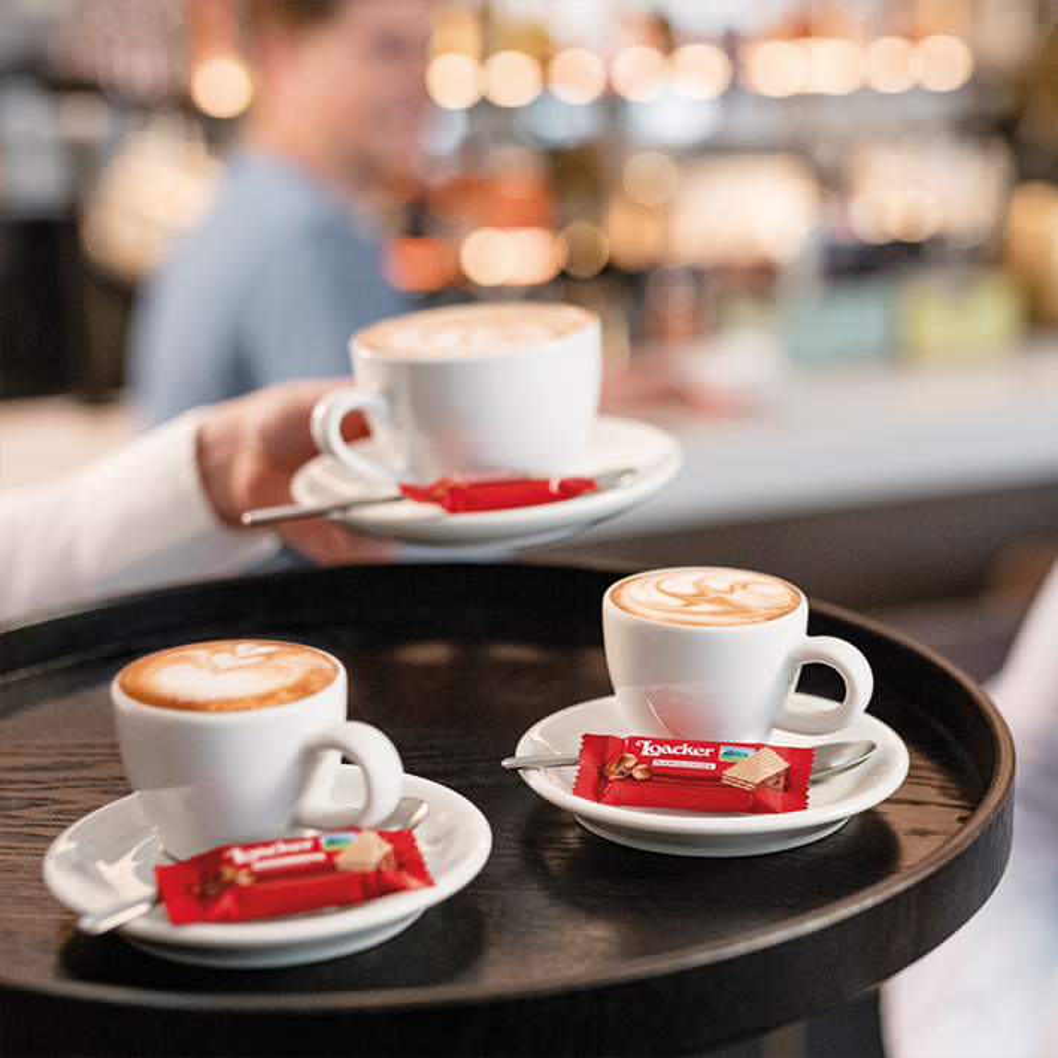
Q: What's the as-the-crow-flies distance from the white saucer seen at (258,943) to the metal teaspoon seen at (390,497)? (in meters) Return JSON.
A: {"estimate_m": 0.256}
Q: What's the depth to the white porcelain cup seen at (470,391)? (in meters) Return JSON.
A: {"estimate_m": 0.753}
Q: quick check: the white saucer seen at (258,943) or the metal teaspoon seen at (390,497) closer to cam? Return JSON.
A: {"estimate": "white saucer"}
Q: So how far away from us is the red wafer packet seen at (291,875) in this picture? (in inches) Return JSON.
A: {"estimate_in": 21.9}
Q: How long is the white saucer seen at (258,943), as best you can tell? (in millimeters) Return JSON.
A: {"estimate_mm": 125}
